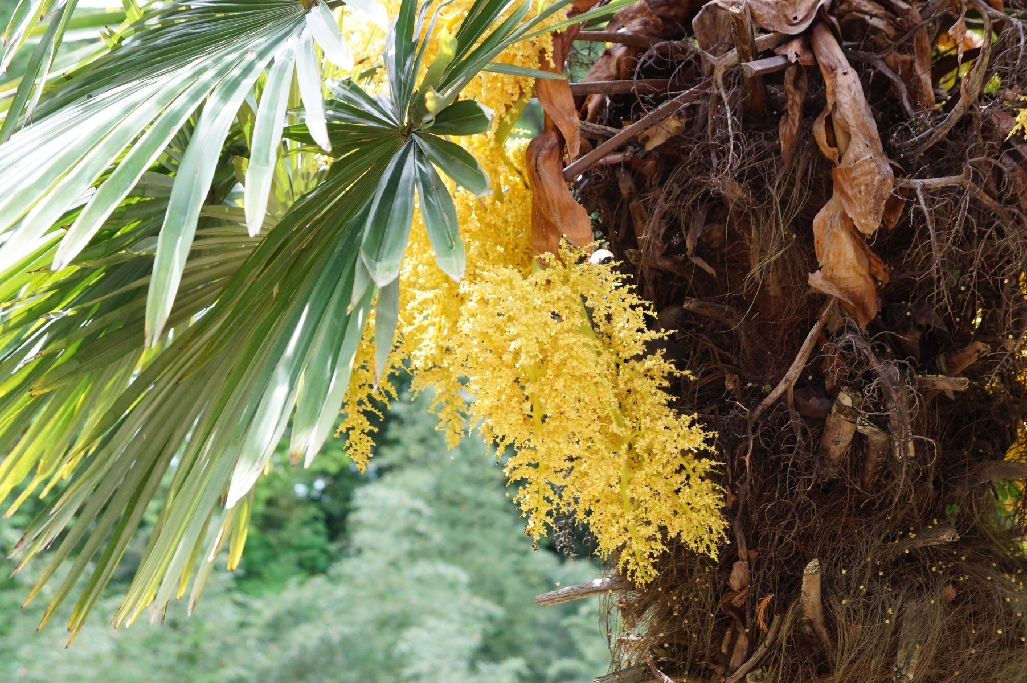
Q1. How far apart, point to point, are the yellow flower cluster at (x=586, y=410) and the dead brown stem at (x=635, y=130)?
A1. 23.3 cm.

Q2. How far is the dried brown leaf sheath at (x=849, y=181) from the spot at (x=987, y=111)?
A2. 13.9 cm.

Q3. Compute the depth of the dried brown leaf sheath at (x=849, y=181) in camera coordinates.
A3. 76.0 cm.

